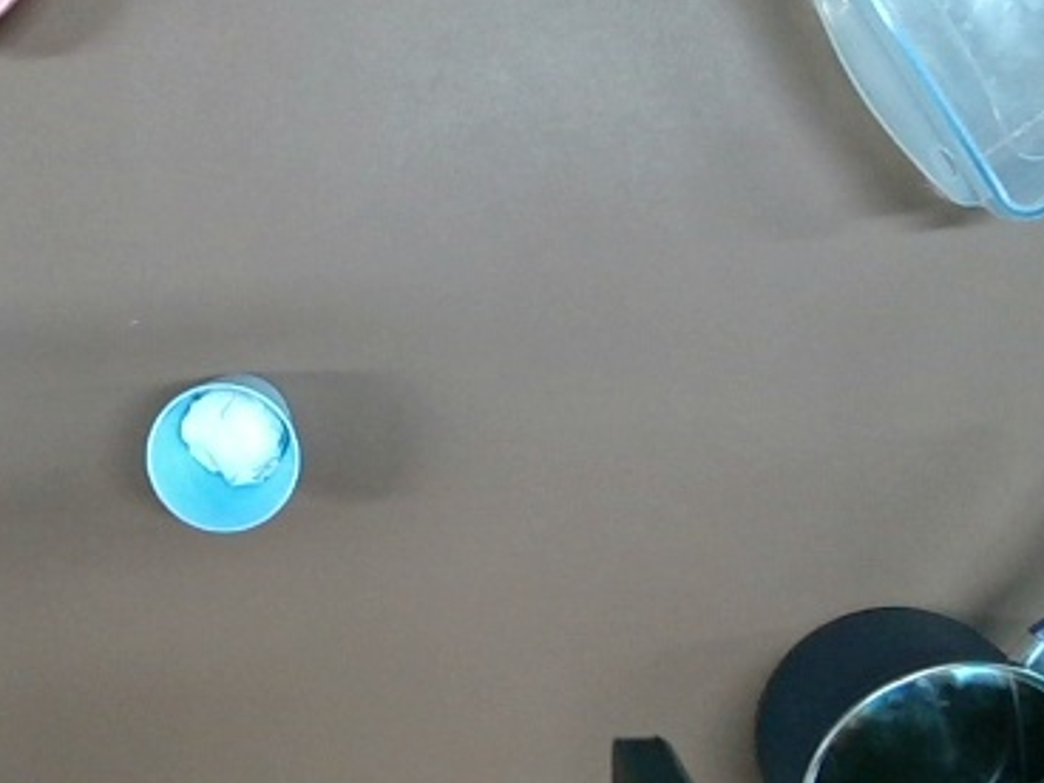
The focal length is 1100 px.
The blue cup seen at column 225, row 458 is at a depth of 23.9 inches.
The true width of the blue cup seen at column 225, row 458 is 3.1 inches.
